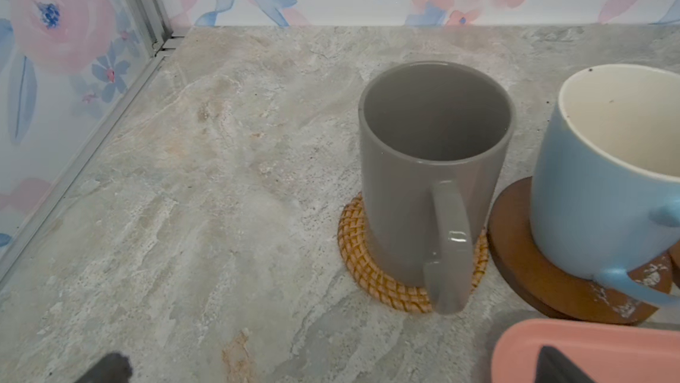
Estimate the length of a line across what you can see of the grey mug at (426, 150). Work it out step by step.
Physical size ≈ 13.2 cm
Opposite edges: (393, 277), (450, 62)
Size in pixels = √((450 - 393)² + (277 - 62)²) = 222 px
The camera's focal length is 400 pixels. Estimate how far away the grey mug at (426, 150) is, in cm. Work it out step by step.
Depth = focal length · physical size / size in pixels = 400 · 13.2 / 222 = 23.8 cm
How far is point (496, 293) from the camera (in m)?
0.265
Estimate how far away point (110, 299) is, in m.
0.286
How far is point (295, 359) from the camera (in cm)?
24.8
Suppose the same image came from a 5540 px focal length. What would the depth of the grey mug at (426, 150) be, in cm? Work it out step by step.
Depth = focal length · physical size / size in pixels = 5540 · 13.2 / 222 = 329.4 cm
